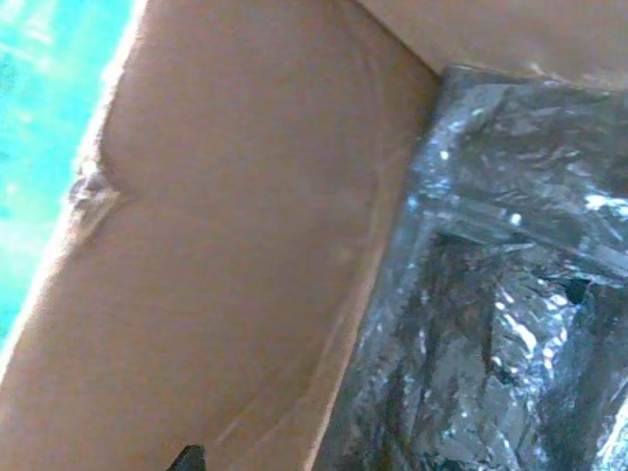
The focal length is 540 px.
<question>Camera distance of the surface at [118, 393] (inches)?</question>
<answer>about 7.7 inches</answer>
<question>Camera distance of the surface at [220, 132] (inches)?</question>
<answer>about 7.5 inches</answer>
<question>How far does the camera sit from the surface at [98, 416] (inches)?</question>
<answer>about 7.5 inches</answer>
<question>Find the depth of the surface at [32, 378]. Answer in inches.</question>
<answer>about 6.8 inches</answer>
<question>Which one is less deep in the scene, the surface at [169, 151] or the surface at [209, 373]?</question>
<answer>the surface at [169, 151]</answer>
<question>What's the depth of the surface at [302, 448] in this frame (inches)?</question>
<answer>about 10.8 inches</answer>
